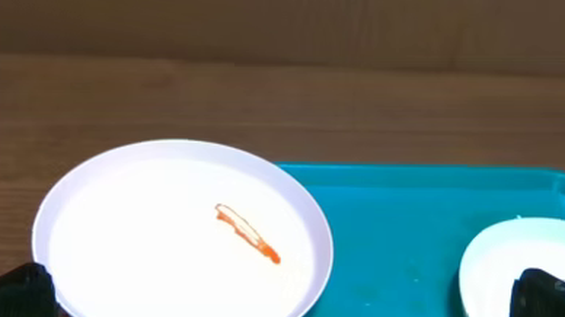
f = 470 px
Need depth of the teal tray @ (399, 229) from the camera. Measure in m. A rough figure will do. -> 0.36 metres
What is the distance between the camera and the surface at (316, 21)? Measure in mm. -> 587 millimetres
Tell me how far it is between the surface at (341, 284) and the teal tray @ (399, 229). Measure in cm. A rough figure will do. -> 8 centimetres
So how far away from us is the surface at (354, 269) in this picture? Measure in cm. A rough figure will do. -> 33 centimetres
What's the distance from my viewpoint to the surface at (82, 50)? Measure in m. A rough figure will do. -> 0.59 metres
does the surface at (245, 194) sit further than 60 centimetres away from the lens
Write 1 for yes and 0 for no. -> 0
